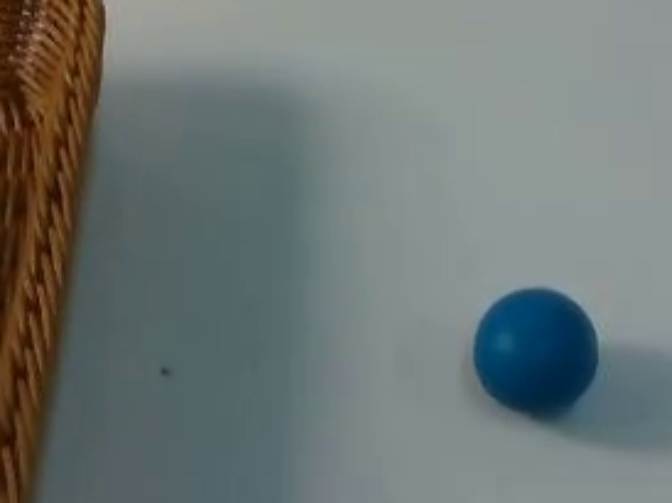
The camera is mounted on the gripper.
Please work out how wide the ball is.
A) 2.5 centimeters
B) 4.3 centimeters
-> B
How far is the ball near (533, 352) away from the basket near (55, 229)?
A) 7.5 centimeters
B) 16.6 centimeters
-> B
